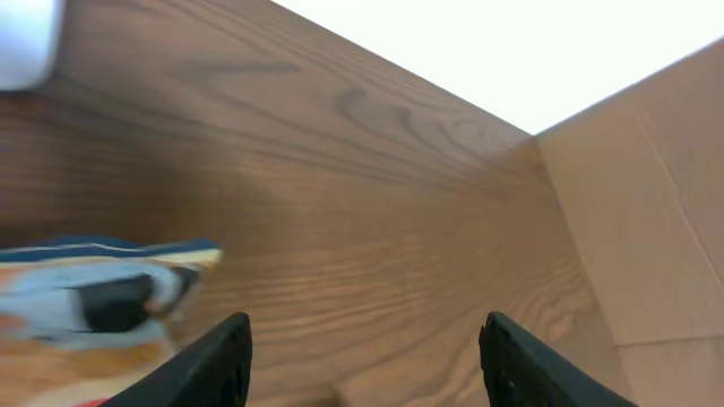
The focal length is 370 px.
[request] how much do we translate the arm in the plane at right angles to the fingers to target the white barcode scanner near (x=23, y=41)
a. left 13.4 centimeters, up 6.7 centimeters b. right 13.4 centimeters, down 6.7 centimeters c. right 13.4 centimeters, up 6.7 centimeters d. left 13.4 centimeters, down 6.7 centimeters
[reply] a
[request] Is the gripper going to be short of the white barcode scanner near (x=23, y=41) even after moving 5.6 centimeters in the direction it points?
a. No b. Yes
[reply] b
